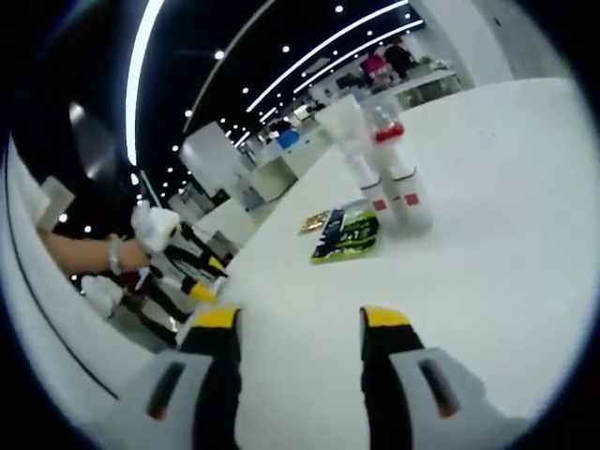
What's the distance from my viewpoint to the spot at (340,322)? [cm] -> Approx. 19.6 cm
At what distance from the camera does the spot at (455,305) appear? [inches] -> Approx. 4.9 in
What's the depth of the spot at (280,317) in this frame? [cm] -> Approx. 26.1 cm
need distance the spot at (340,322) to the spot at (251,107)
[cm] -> Approx. 575.6 cm
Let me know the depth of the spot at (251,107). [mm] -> Approx. 4664 mm
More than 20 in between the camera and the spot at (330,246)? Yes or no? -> No
